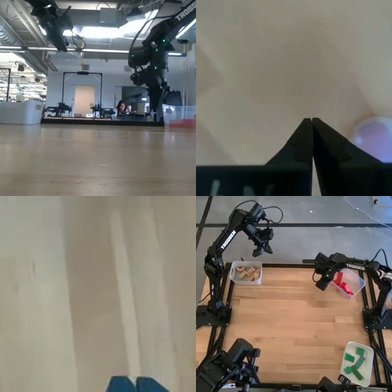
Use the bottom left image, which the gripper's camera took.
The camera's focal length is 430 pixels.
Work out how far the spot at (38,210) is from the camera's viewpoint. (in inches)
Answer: 16.7 in
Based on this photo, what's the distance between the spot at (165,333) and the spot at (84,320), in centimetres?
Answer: 7.7 cm
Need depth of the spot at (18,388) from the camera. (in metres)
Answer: 0.367 m
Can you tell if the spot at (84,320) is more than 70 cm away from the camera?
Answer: nope
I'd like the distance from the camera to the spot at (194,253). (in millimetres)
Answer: 432 mm
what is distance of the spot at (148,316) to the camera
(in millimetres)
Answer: 404 mm
